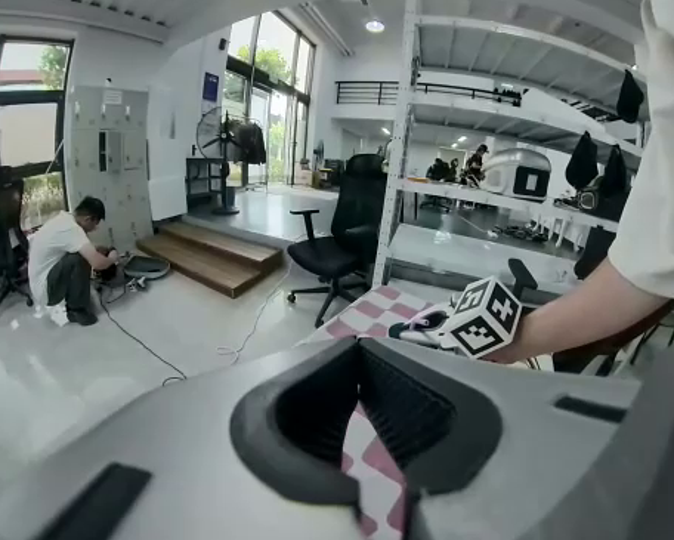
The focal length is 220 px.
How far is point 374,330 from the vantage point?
24.76 inches

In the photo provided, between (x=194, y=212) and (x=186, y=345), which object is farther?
(x=194, y=212)

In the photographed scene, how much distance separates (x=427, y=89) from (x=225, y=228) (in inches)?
280.91

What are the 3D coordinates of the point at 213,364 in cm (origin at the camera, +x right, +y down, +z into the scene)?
(-69.9, 55.7, 118.6)

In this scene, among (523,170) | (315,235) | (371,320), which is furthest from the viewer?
(315,235)

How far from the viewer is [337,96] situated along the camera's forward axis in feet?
19.54

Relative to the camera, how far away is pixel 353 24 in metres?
4.01

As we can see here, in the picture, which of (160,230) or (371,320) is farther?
(160,230)

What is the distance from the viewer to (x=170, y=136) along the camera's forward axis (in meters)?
2.31

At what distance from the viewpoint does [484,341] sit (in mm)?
258

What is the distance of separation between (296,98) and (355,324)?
20.382ft

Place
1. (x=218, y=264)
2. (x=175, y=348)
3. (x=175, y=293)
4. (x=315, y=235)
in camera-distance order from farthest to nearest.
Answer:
(x=315, y=235) > (x=218, y=264) > (x=175, y=293) > (x=175, y=348)

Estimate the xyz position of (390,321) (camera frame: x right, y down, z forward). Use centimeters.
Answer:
(16.1, 16.0, 66.9)

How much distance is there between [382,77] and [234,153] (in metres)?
5.22

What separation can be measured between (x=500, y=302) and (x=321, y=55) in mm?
7571

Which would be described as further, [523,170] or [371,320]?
[523,170]

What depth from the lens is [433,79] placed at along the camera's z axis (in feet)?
16.34

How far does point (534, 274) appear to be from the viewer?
38.49 inches

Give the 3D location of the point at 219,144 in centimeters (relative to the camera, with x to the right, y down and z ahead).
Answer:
(-186.0, -187.1, 289.5)

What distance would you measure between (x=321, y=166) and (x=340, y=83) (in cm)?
301.7

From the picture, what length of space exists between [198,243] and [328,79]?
254.16 inches

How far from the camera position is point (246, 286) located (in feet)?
5.97

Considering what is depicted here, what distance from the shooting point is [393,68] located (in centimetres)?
478.5
